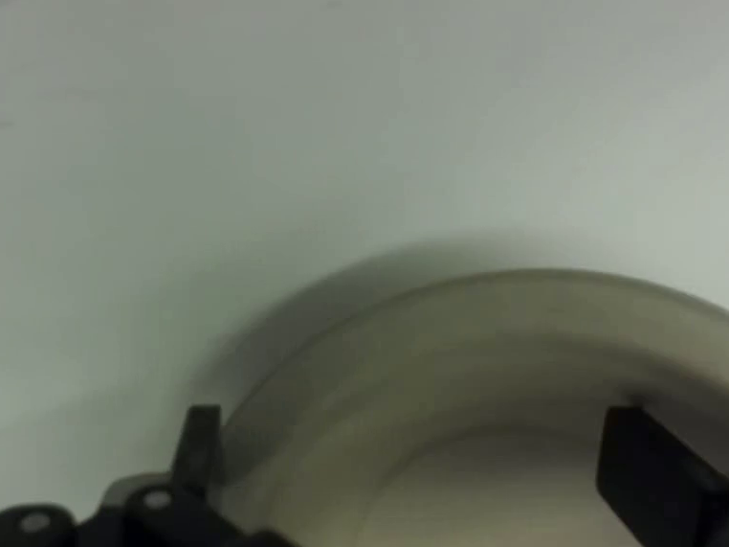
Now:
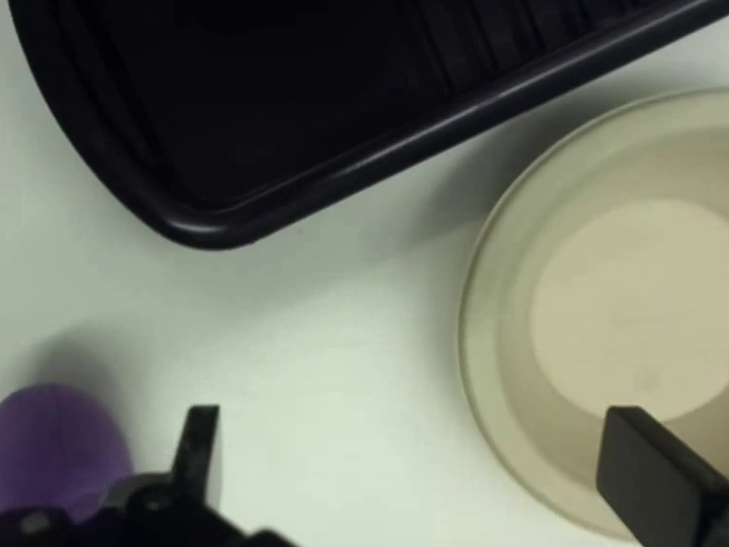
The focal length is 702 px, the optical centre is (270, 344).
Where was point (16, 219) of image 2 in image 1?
out of view
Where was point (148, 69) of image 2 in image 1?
out of view
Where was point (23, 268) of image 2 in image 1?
out of view
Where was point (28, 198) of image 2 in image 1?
out of view
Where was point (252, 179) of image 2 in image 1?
out of view
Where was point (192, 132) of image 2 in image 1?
out of view
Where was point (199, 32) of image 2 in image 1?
out of view
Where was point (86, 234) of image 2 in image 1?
out of view
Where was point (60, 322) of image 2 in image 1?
out of view
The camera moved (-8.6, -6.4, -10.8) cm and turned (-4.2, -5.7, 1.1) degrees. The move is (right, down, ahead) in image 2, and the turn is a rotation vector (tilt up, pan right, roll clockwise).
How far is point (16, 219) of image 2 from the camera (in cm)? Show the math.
Match in image 1: out of view, so can't triangulate
Depth ≈ 27.9 cm
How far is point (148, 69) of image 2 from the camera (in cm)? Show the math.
Match in image 1: out of view, so can't triangulate
Depth ≈ 26.5 cm
